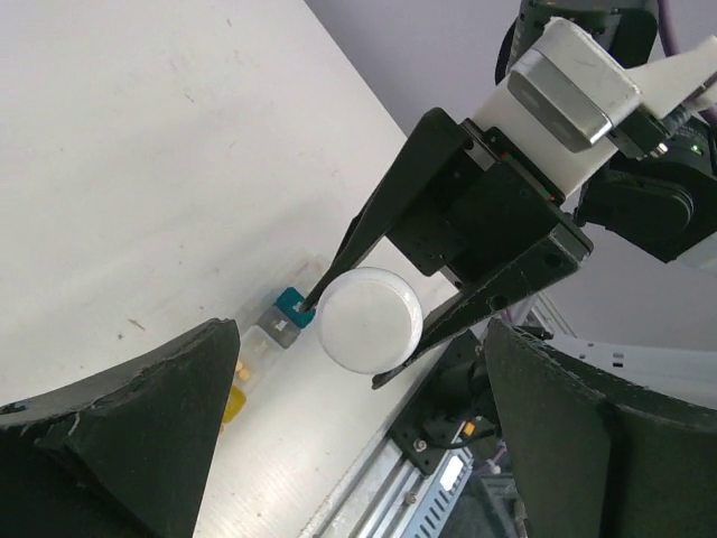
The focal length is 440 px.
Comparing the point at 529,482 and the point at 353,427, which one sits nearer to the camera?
the point at 529,482

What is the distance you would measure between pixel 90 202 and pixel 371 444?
356 millimetres

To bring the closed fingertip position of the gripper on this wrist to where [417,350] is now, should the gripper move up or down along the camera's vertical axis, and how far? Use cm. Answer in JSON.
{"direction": "down", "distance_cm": 2.1}

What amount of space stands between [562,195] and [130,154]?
1.292 ft

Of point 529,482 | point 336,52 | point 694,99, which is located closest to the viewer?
point 529,482

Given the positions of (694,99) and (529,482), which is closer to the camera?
(529,482)

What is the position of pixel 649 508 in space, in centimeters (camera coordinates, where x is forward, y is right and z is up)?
(6.3, 4.2, -3.4)

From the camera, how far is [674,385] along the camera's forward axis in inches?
13.86

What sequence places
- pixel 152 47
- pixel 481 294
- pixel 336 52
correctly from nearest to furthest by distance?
pixel 481 294 → pixel 152 47 → pixel 336 52

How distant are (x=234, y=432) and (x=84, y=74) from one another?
37.3 centimetres

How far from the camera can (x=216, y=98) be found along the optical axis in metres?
0.506

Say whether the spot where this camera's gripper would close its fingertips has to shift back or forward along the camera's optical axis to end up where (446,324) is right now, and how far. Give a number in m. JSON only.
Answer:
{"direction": "forward", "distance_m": 0.074}

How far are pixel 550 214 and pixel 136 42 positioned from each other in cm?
48.2

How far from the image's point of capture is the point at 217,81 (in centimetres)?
51.5

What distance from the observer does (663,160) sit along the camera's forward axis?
235 mm

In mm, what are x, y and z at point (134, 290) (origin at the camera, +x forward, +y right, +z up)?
(382, -196, -15)

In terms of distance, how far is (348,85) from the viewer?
64.9cm

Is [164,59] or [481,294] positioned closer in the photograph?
[481,294]

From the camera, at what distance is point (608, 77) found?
15.0 centimetres

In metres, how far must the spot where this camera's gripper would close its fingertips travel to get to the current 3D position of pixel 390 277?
0.043

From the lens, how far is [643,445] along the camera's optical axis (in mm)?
62

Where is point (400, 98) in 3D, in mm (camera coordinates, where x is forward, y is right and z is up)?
(701, 66, 280)

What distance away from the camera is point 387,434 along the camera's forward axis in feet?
1.556

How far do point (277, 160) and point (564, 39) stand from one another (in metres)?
0.409

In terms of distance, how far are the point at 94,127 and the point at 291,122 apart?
22.6cm

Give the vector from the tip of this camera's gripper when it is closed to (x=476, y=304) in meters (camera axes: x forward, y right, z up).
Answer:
(0.070, 0.059, 0.003)

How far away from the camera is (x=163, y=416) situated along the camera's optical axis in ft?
0.312
